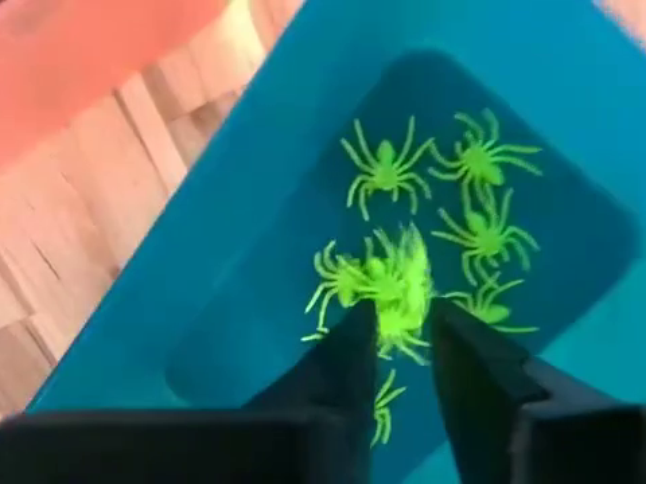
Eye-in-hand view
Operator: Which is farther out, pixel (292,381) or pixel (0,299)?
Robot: Pixel (0,299)
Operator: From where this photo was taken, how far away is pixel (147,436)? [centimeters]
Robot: About 3.6 cm
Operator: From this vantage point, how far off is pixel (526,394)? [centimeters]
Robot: About 5.8 cm
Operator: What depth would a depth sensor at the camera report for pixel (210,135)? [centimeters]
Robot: About 15.6 cm
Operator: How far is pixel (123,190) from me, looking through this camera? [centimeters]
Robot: About 16.8 cm
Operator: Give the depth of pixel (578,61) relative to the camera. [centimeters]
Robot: About 12.8 cm
